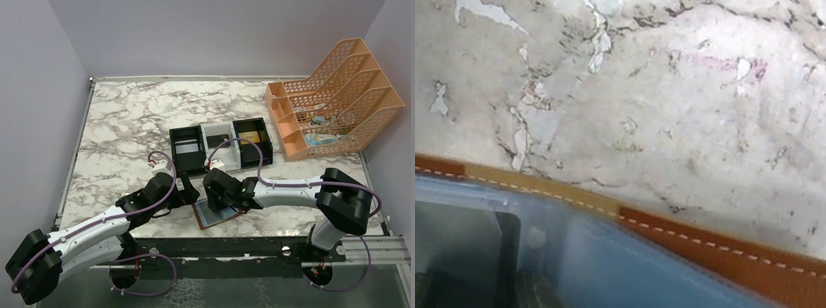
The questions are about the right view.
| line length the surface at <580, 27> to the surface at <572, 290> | 7 cm |
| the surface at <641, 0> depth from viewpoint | 14 cm |
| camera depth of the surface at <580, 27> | 14 cm |
